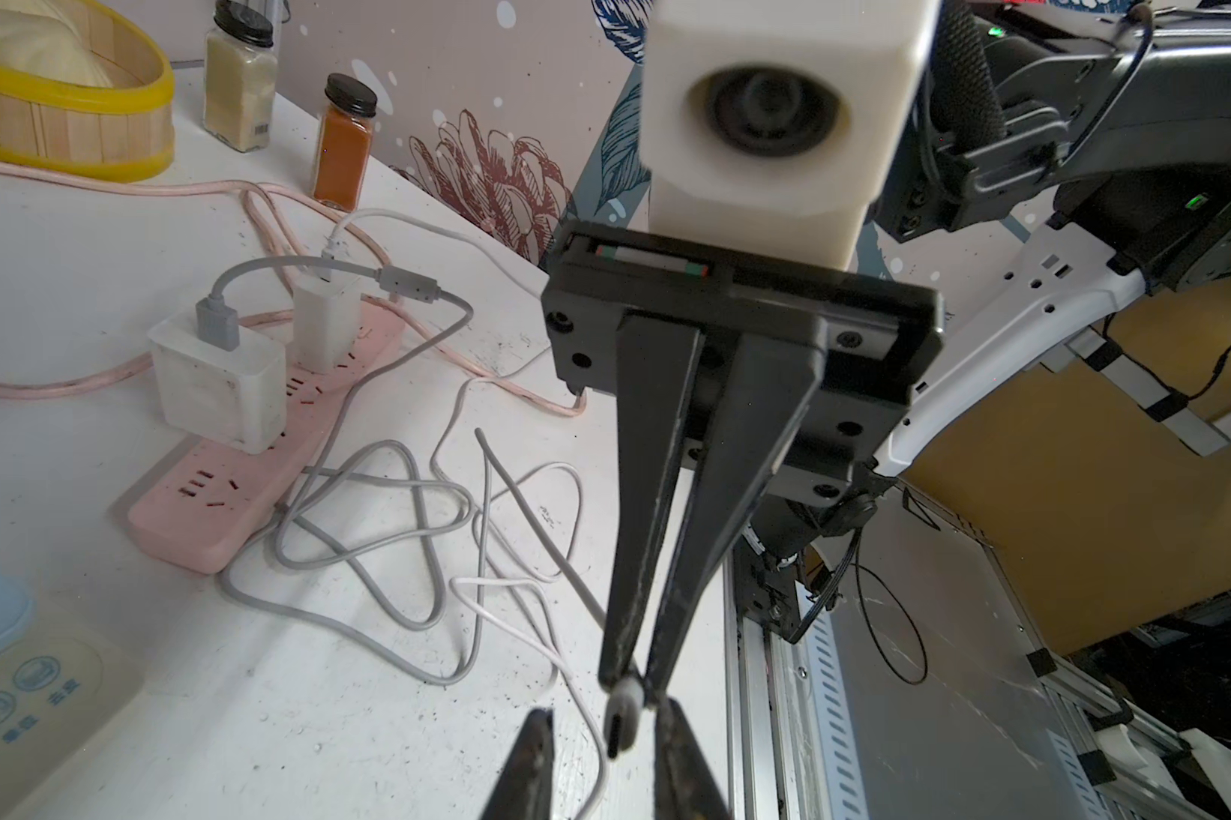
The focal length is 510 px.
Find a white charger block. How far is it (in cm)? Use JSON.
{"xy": [223, 388], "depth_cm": 25.9}
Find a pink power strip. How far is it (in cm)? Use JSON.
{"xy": [208, 504], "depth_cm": 26.1}
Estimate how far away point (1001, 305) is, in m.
0.361
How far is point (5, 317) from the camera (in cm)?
29.2
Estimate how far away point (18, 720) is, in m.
0.191
